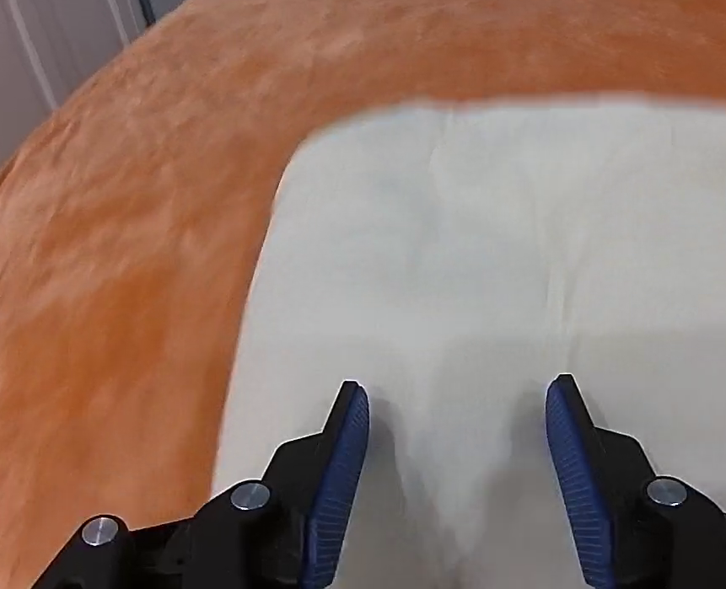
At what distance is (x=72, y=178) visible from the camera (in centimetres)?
39.7

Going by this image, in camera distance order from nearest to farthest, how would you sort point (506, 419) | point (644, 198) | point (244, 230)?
point (506, 419)
point (644, 198)
point (244, 230)

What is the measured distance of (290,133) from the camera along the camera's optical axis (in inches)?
14.77

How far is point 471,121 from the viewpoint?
0.676ft

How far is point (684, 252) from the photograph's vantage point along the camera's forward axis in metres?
0.15

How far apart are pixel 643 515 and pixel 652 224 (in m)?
0.12

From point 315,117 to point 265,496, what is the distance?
1.154ft

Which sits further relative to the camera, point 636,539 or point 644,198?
point 644,198

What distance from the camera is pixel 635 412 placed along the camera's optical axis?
0.12 m

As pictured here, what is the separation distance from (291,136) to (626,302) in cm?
29.2

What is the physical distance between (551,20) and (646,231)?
41.5cm

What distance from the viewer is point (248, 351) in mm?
163

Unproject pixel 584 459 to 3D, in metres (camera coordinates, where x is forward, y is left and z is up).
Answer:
(0.083, -0.038, -0.030)

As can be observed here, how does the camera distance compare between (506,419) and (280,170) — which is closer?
(506,419)

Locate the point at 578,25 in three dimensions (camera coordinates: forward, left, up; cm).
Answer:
(44.5, -20.8, 27.3)

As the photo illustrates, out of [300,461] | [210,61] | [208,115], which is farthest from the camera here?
[210,61]

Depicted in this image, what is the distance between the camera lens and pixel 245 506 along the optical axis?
0.08m

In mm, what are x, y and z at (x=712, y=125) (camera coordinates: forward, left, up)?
(170, -141, 69)

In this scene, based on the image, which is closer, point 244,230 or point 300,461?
point 300,461

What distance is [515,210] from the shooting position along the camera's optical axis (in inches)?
6.84

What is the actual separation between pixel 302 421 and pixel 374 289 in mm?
48

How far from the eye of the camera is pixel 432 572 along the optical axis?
11.0 cm

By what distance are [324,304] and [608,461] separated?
0.342 feet
